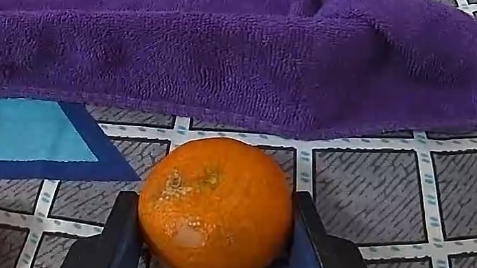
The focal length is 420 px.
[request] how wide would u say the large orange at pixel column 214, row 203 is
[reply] 39 mm
